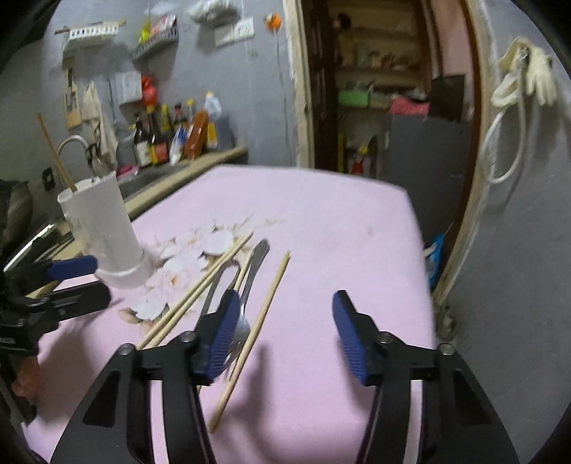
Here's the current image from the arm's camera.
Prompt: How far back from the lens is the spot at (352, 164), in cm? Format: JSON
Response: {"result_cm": 172.4}

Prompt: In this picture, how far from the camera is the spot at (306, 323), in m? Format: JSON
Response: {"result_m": 0.168}

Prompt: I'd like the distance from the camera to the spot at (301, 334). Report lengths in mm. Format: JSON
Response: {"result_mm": 160}

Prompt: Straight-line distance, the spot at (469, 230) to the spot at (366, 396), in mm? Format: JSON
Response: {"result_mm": 890}

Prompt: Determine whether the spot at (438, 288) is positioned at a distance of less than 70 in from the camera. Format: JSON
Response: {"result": true}

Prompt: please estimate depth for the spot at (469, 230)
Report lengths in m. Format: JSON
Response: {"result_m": 0.647}

